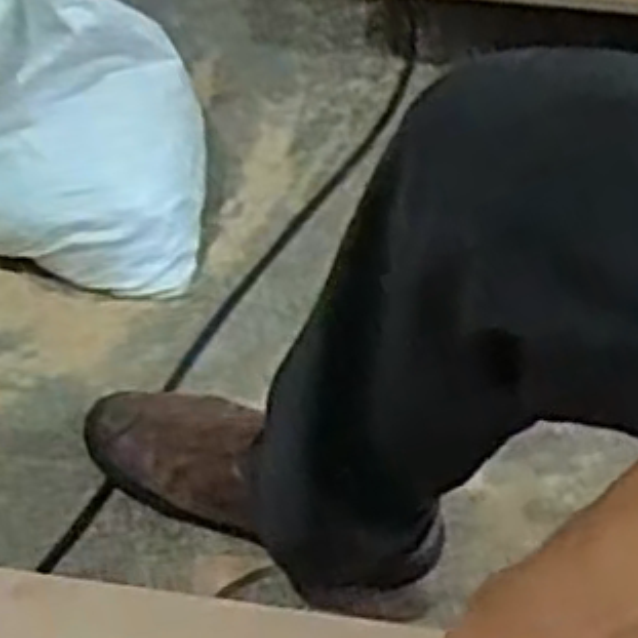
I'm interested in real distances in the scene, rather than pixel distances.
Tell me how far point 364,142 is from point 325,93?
0.086 metres

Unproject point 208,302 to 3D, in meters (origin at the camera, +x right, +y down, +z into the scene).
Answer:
(-0.102, -0.015, 1.189)

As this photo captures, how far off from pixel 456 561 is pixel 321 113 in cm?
60.4

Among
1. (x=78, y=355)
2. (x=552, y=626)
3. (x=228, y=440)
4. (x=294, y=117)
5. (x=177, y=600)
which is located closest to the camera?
(x=552, y=626)

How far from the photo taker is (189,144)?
1.189m

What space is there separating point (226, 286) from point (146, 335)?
0.293 feet

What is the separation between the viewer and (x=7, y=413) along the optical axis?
1.016m

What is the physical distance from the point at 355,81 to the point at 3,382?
0.599m

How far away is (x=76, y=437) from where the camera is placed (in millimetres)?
1018

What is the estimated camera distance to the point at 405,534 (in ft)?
2.788

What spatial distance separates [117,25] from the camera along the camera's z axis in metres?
1.168

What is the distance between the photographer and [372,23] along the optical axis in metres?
1.575

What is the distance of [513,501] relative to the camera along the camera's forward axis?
100.1 centimetres

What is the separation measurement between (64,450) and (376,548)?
0.285 m

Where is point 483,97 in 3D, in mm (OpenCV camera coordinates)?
(185, -249, 1506)

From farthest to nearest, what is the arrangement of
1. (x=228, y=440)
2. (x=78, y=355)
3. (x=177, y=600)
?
(x=78, y=355) > (x=228, y=440) > (x=177, y=600)

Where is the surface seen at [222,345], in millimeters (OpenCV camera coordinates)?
(-84, 23, 1125)

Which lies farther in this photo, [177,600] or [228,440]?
[228,440]

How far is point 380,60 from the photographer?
4.972 ft

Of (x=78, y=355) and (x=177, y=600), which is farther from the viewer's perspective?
(x=78, y=355)

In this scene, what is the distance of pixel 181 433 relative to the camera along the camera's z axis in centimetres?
97.6

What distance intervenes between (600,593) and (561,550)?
0.021 metres
